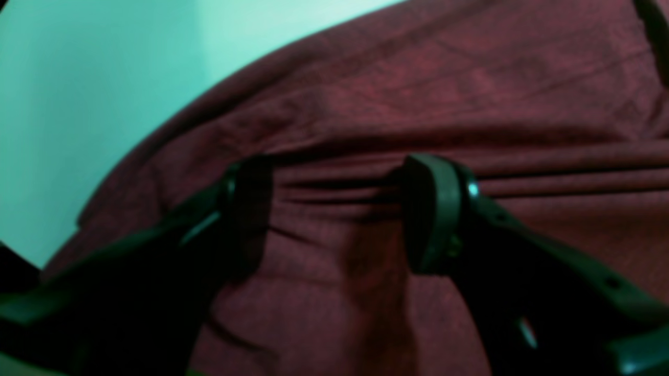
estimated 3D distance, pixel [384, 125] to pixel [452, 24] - 6.9 cm.
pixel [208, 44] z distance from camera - 12.8 cm.
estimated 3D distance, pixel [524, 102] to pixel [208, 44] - 15.3 cm.
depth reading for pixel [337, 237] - 12.2 cm.
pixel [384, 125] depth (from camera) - 12.8 cm.
